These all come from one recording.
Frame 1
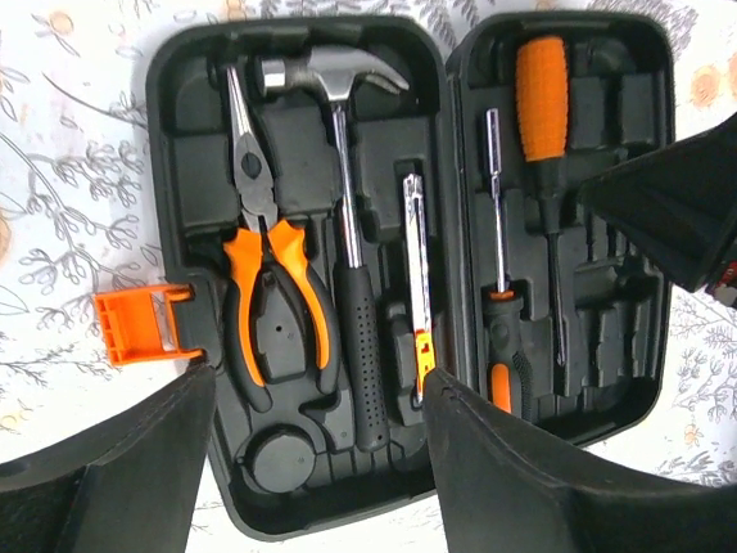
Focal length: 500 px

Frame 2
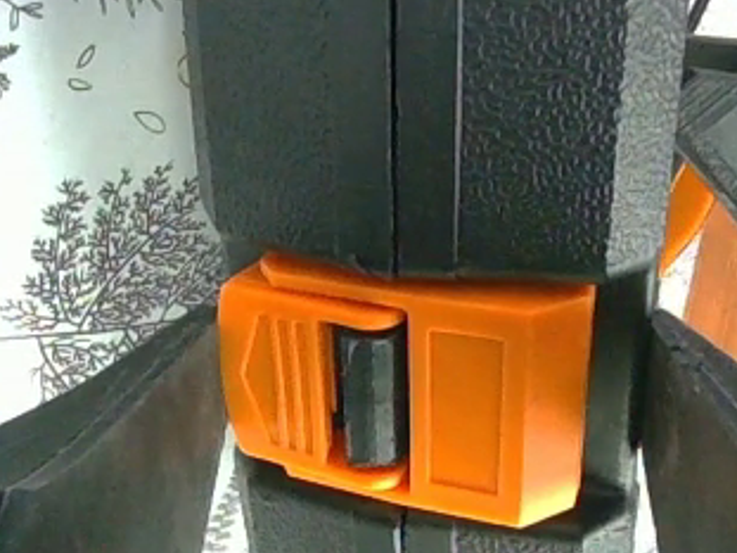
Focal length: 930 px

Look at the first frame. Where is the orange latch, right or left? Left
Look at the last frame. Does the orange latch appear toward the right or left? Right
